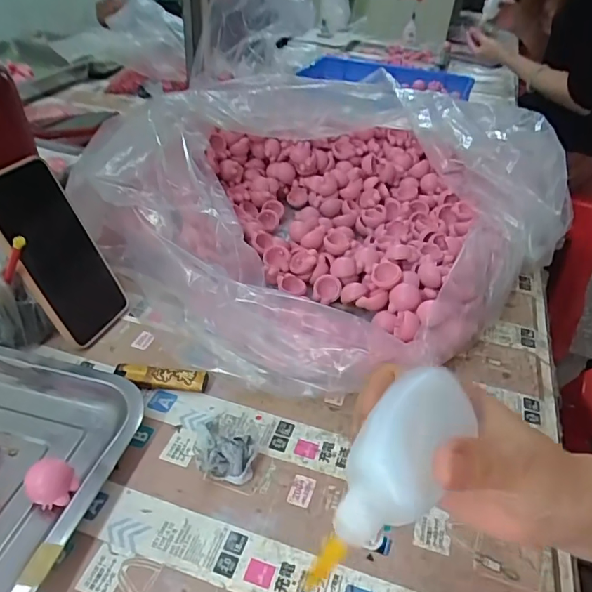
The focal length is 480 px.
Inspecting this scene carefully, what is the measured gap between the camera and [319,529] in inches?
12.82

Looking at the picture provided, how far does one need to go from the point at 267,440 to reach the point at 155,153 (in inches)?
11.38

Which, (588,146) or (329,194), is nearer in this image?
(329,194)

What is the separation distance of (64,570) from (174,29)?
94.3 cm

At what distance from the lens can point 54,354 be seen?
0.446m

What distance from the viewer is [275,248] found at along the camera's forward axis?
536 millimetres

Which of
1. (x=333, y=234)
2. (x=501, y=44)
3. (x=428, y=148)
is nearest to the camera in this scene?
(x=333, y=234)

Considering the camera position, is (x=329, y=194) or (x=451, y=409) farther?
(x=329, y=194)

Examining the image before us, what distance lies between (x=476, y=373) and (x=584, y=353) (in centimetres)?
120.5

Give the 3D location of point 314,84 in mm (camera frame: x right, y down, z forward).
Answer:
(25, -275, 631)

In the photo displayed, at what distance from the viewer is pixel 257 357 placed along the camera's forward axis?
0.410 meters

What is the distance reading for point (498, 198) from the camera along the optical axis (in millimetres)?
545

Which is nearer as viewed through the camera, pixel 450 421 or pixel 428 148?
pixel 450 421

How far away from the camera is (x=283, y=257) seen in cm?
53.0

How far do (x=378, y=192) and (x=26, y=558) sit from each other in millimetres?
529

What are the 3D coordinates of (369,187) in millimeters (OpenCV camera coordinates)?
(98, -146, 648)

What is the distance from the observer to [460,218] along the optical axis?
23.01 inches

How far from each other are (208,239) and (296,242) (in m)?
0.103

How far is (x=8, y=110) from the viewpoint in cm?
40.3

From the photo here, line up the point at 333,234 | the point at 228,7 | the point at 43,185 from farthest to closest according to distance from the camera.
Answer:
the point at 228,7 > the point at 333,234 > the point at 43,185

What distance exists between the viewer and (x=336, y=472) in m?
0.360

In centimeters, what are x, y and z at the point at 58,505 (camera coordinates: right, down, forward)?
(-16.1, 14.3, 32.8)

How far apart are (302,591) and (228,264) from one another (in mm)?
300
